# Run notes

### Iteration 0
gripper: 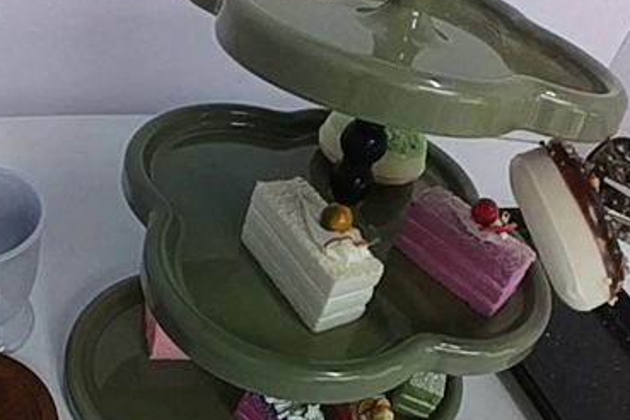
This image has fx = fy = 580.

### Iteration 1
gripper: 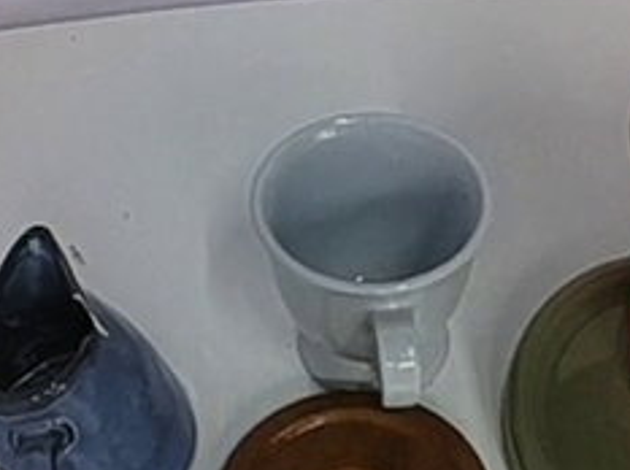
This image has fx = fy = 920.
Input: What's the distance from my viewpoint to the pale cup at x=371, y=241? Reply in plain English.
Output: 14.8 inches.
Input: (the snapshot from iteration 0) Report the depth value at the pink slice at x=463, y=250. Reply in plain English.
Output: The camera is 11.3 inches from the pink slice at x=463, y=250.
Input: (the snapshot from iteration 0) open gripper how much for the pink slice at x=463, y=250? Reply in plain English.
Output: That'd be about 2.8 inches.
